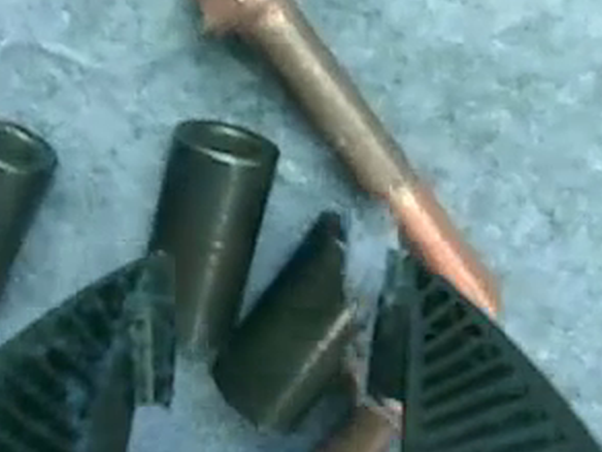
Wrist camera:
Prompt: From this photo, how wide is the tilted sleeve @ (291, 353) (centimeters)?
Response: 1.7 cm

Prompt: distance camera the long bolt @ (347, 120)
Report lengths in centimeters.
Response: 14.7 cm

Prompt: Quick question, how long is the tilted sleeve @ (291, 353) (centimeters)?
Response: 3.0 cm

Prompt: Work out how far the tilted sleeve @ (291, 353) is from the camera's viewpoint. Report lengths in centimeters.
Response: 15.1 cm

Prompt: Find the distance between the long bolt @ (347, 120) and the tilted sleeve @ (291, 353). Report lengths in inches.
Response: 1.5 in

